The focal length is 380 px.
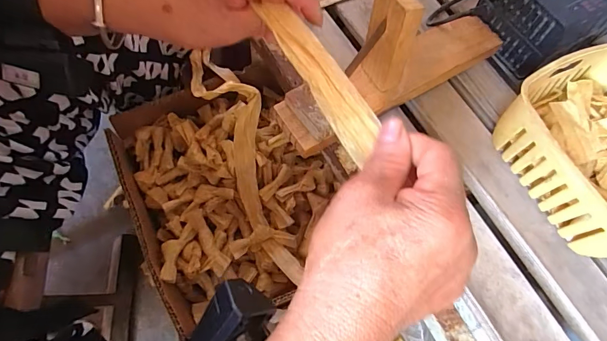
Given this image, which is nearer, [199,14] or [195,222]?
[199,14]

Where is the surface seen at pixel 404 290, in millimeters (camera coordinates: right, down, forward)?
(45, 52, 166)

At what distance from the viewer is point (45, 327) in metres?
0.375

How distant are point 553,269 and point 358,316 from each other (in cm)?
28.4

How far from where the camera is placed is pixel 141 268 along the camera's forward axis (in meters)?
0.676

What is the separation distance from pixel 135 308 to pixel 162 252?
27.0 cm

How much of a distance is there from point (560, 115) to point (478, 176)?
4.01 inches

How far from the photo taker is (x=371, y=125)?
233 millimetres

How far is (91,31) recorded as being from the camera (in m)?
0.293

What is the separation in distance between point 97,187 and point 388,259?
706mm

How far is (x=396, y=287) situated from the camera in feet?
0.541

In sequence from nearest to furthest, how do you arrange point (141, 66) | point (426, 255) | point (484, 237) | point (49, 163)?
point (426, 255)
point (484, 237)
point (49, 163)
point (141, 66)

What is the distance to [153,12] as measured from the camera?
0.257m

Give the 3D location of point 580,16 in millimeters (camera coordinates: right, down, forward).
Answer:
(289, -160, 375)

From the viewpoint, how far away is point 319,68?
9.87 inches

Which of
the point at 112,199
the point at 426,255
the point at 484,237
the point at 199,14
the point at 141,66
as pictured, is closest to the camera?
the point at 426,255

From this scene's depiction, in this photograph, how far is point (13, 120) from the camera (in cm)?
37.5

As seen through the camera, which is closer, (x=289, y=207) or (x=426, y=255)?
(x=426, y=255)

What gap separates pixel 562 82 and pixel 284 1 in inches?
12.44

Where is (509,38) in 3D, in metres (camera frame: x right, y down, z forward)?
(0.243, -0.155, 0.431)

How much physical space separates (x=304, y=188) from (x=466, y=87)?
229 mm

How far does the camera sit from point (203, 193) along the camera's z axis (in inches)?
19.05

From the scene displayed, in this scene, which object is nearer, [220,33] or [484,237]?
[220,33]
